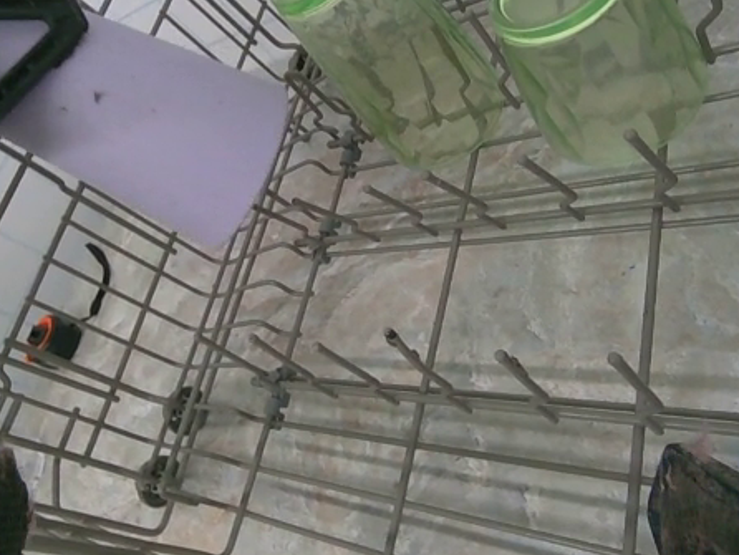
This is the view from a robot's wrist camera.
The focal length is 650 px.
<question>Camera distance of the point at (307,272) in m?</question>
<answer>About 0.496 m.</answer>
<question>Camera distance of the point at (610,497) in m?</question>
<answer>About 0.302 m.</answer>
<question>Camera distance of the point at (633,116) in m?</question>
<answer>About 0.304 m.</answer>
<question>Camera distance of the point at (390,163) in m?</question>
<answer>About 0.465 m.</answer>
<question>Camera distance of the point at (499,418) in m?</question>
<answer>About 0.351 m.</answer>
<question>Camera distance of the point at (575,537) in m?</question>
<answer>About 0.304 m.</answer>
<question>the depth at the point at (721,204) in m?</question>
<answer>About 0.330 m.</answer>
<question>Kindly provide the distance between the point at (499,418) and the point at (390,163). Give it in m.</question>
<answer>About 0.201 m.</answer>
